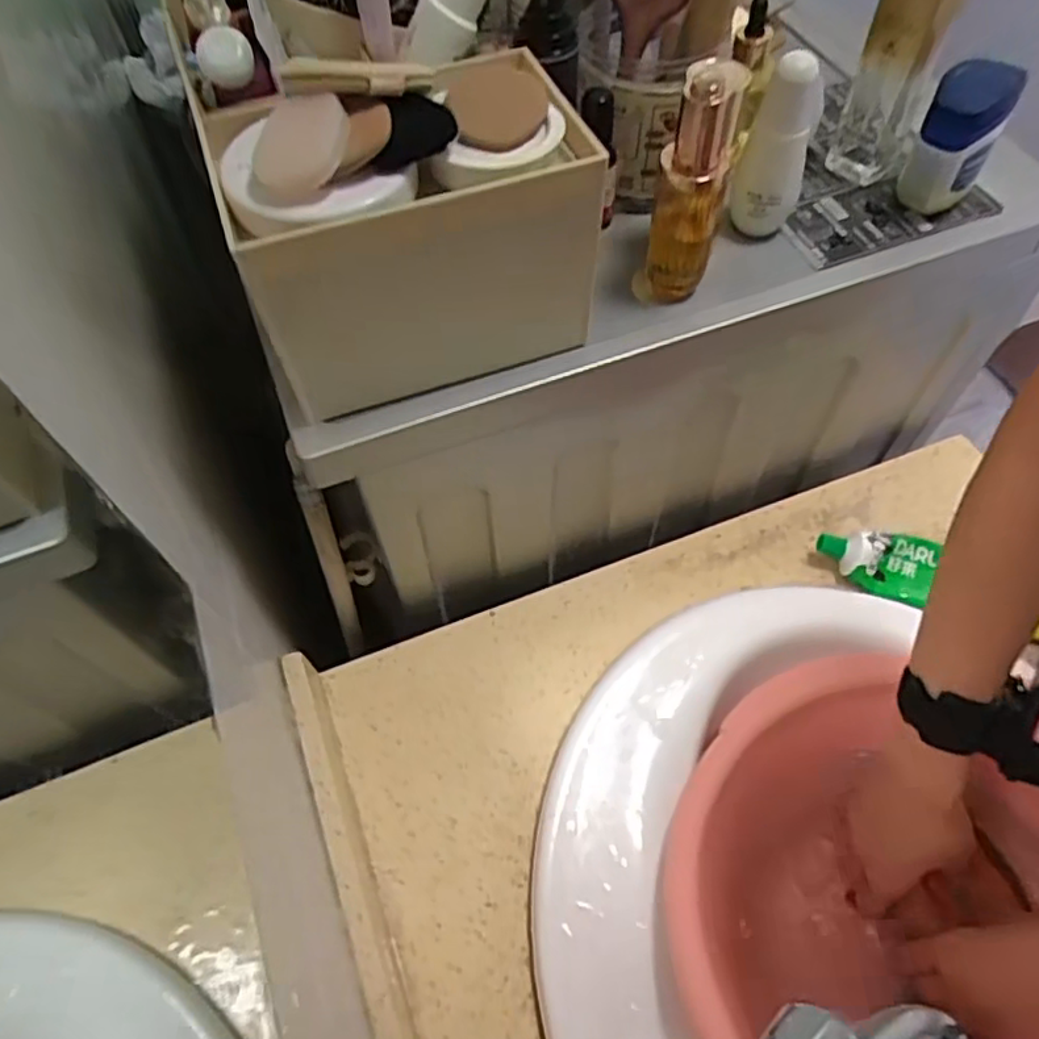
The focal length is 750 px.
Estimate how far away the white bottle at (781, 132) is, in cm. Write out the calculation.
Edges: (803, 48), (751, 238)
Actual size ≈ 12.3 cm
Apparent size = √((803 − 751)² + (238 − 48)²) = 197 px
Distance = focal length × actual size / apparent size = 750 × 12.3 / 197 = 46.8 cm
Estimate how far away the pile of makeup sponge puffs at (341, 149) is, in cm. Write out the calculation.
Edges: (252, 175), (454, 115)
Actual size ≈ 9.6 cm
Apparent size = √((454 − 252)² + (175 − 115)²) = 211 px
Distance = focal length × actual size / apparent size = 750 × 9.6 / 211 = 34.1 cm
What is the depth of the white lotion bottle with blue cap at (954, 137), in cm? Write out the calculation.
Edges: (994, 60), (918, 213)
Actual size ≈ 11.3 cm
Apparent size = √((994 − 918)² + (213 − 60)²) = 171 px
Distance = focal length × actual size / apparent size = 750 × 11.3 / 171 = 49.6 cm
